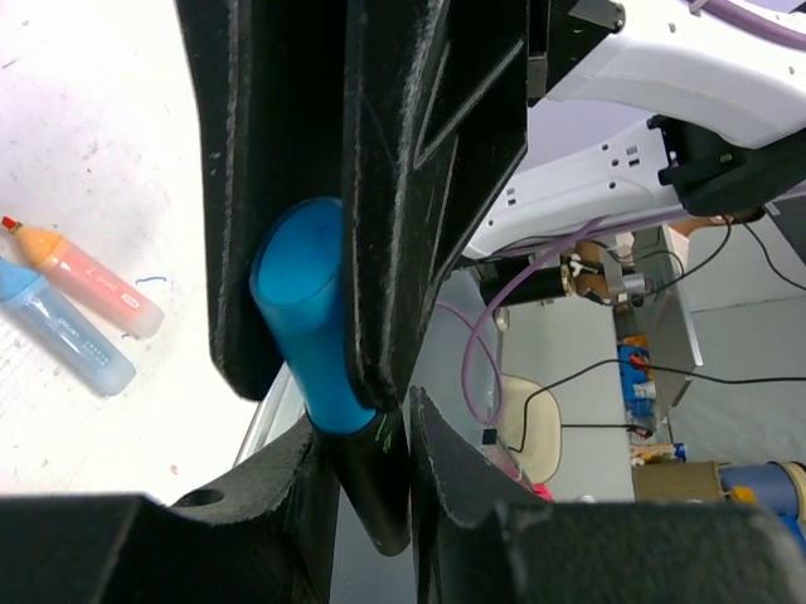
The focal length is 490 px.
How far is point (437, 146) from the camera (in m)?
0.08
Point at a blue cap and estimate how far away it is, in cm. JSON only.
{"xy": [18, 277], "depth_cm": 25.7}
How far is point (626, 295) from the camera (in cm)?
91.5
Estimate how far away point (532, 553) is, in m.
0.03
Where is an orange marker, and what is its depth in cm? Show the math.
Location: (54, 257)
Opposite edges: (66, 292), (91, 258)
Span in the image = sqrt((91 - 66)^2 + (292 - 258)^2) = 42 px
Real span ≈ 2.4 cm
Distance = focal length * real span / span in the image = 490 * 2.4 / 42 = 28.0 cm
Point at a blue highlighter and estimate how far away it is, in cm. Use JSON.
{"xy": [295, 279], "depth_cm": 6.7}
